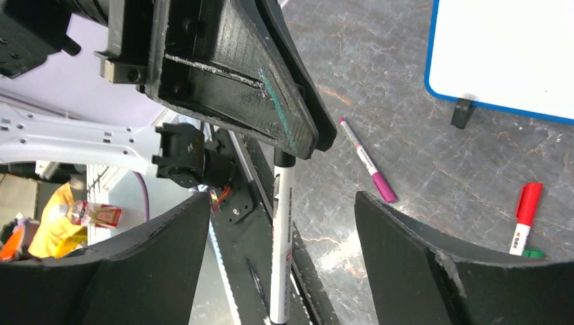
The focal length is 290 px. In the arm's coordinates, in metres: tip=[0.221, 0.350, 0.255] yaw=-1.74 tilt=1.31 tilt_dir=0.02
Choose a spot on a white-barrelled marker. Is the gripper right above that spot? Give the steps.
White-barrelled marker: pixel (280, 229)
Going straight down, the gripper lands at: (283, 197)
Offset right in the image ≈ -0.006 m
Offset up in the image ≈ -0.015 m
Image right, in the arm's axes = (cos(yaw), sin(yaw)) = (cos(-1.74), sin(-1.74)) = (-0.168, -0.986)
Image up, in the arm's axes = (-sin(yaw), cos(yaw)) = (0.986, -0.168)
Move = offset right * image right + offset up * image up = -0.006 * (-0.168, -0.986) + (-0.015) * (0.986, -0.168) = (-0.014, 0.008) m
Goal = tip + move = (0.221, 0.350) + (-0.014, 0.008) = (0.207, 0.358) m
Distance to move = sqrt((-0.014)^2 + 0.008^2) = 0.016 m
Lined up (within 0.02 m)? 0.016 < 0.02, so yes
